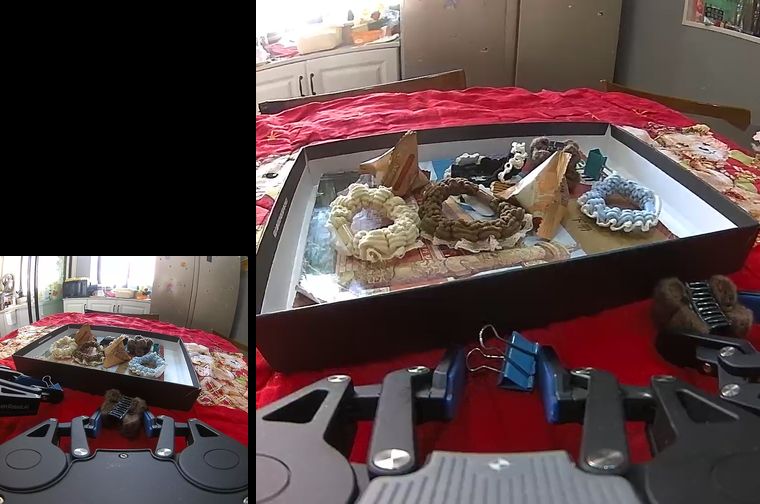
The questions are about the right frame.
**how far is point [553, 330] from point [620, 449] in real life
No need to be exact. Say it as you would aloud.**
thirteen centimetres

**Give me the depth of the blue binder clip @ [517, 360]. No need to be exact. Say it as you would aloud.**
fourteen centimetres

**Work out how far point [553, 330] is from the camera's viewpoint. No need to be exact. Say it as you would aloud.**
nineteen centimetres

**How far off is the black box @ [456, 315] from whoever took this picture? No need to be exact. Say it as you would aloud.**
sixteen centimetres

